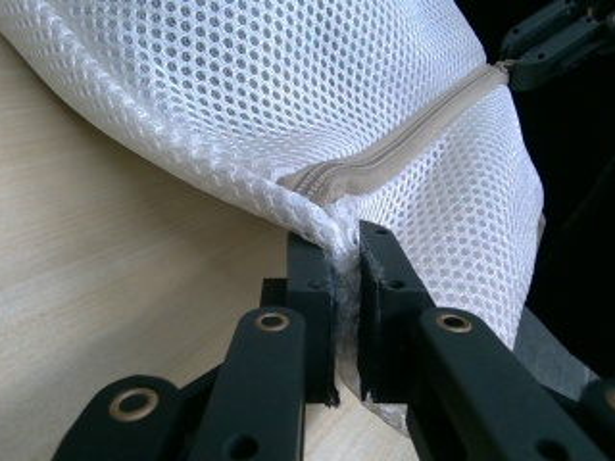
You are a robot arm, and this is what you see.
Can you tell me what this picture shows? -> A black gripper pinches the edge of a white mesh bag with a beige zipper, over a light wood-look surface.
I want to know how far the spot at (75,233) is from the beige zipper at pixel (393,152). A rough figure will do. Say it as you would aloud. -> One hundred twenty millimetres.
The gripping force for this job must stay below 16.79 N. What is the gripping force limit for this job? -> The gripping force must stay below 16.79 N.
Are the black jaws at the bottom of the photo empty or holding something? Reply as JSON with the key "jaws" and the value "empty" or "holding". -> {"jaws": "holding"}
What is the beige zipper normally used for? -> Opening and closing the bag
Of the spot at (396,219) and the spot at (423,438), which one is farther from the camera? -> The spot at (396,219).
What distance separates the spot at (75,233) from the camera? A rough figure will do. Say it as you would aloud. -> One hundred thirty-two millimetres.
